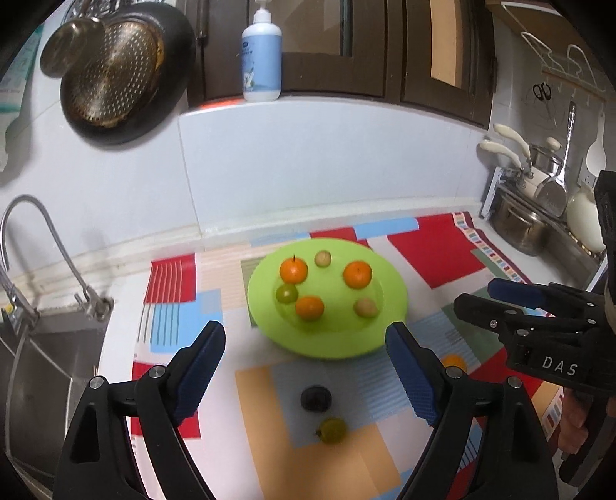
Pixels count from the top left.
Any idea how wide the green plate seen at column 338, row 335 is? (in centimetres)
21.3 centimetres

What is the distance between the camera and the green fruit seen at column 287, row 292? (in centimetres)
30.1 centimetres

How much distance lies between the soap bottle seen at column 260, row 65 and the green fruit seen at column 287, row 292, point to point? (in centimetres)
32.2 centimetres

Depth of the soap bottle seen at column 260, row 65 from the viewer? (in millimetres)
241 millimetres

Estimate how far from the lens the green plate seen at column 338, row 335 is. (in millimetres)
269 millimetres

